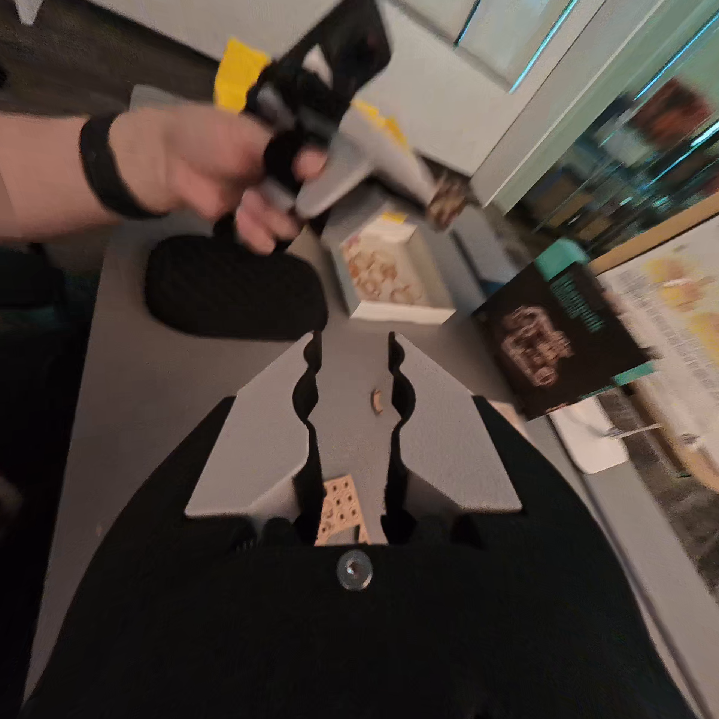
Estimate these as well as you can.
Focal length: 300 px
Can you tell how far point (424, 285) is from the camera? No need to be exact. Answer: 51 cm or so.
Can you tell how far point (149, 401) is from the camera? No need to be exact. Answer: 25 cm or so.
Can you tell how far point (669, 260) is from the camera? No need to be exact. Answer: 40 cm or so.
Can you tell how far point (434, 626) is from the camera? No need to be exact. Answer: 4 cm or so.
Can you tell how far point (592, 558) is from the camera? No need to be exact. Answer: 5 cm or so.
Can you tell how far point (494, 194) is from the camera? No need to be exact. Answer: 308 cm or so.
